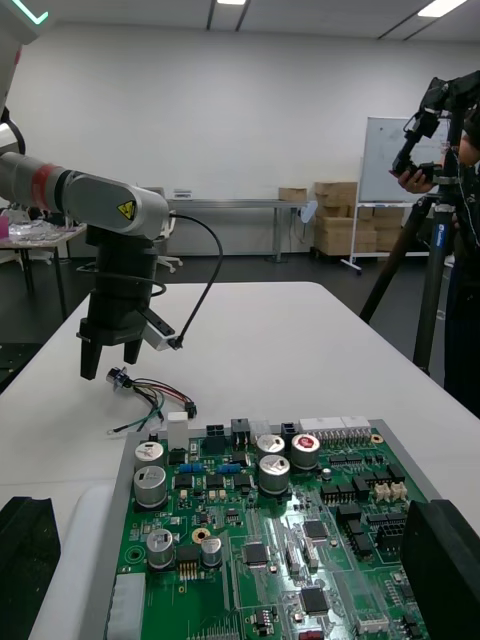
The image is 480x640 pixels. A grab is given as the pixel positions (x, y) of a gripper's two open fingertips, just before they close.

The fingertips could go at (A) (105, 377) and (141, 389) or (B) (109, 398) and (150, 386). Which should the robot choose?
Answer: A

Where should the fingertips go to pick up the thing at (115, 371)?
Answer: [[101, 388], [141, 378]]

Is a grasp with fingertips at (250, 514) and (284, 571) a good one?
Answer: No

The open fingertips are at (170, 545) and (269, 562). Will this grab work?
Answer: No

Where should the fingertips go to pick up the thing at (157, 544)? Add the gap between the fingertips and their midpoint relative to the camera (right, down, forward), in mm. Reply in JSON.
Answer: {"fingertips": [[167, 526], [188, 587]], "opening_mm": 35, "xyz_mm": [-28, 113, 189]}

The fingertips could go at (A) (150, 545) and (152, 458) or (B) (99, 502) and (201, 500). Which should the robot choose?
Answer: B

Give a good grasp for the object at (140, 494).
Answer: [[115, 500], [185, 488]]

